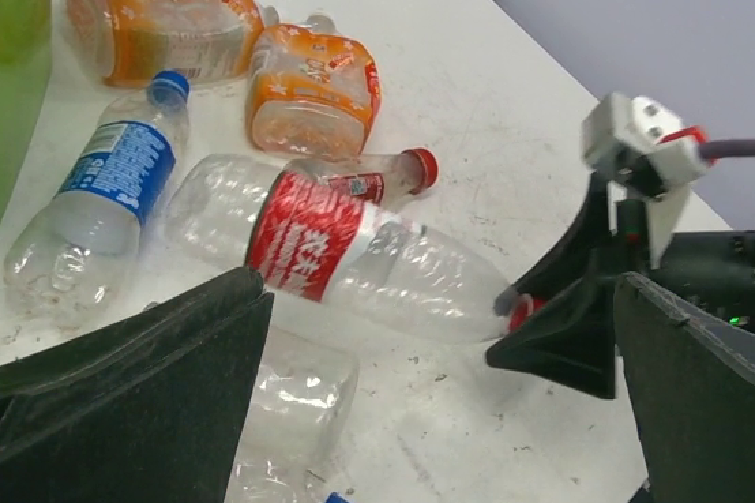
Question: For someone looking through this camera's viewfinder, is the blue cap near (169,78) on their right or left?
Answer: left

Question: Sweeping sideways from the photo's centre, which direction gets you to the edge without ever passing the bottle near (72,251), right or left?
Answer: right

